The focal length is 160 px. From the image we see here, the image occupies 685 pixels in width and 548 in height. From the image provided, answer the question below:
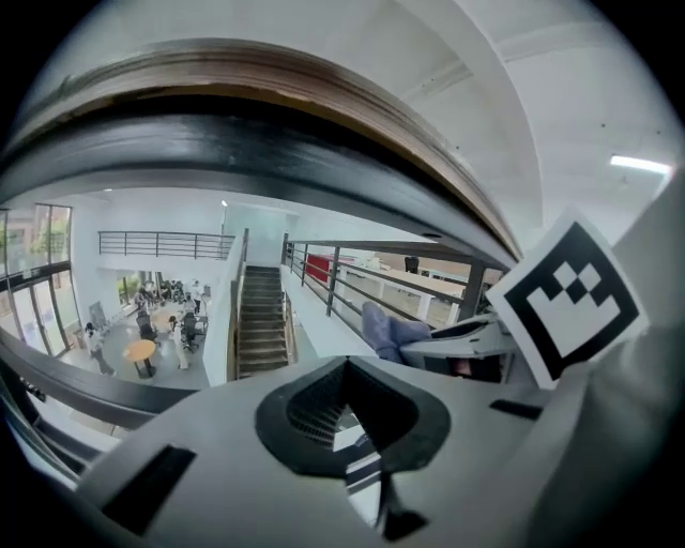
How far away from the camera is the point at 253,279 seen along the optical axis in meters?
4.94

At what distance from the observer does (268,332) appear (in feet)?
13.08

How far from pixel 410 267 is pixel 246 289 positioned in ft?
16.12

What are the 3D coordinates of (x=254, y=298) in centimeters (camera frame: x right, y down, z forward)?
(-281.0, 63.9, 450.3)

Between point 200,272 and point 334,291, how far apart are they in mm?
5696

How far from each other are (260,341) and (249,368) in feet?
2.41

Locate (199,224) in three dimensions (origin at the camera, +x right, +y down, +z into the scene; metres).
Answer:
(-5.331, -1.917, 4.520)

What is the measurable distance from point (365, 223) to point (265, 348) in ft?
20.03

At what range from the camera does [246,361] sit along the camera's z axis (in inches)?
127.34

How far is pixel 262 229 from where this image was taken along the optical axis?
6760 mm

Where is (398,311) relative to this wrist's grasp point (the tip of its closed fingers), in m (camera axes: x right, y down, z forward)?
(0.317, 0.167, 0.872)

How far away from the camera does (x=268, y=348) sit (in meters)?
3.69

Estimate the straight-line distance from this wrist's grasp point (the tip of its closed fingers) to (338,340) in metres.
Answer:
1.57

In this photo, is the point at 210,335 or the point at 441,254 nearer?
the point at 441,254

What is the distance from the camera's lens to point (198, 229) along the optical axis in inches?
178.35

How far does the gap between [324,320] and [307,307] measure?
0.65 metres

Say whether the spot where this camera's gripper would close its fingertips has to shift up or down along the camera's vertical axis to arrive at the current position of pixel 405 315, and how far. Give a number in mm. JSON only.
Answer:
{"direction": "down", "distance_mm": 177}

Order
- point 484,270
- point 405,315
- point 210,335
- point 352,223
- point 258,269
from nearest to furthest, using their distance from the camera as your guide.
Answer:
point 484,270
point 405,315
point 210,335
point 258,269
point 352,223

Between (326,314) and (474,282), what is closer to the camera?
(474,282)

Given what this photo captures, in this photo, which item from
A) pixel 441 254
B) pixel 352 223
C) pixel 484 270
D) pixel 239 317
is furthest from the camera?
pixel 352 223

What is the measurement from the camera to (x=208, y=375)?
155.9 cm

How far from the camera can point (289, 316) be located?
4055 mm

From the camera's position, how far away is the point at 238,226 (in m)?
6.19

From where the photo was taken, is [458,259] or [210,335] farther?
[210,335]

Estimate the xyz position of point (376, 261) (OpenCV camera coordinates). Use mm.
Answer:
(357, -188, 1957)

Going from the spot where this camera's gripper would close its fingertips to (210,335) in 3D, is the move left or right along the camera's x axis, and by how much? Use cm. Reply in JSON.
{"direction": "left", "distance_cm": 202.6}

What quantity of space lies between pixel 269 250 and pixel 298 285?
15.096 feet
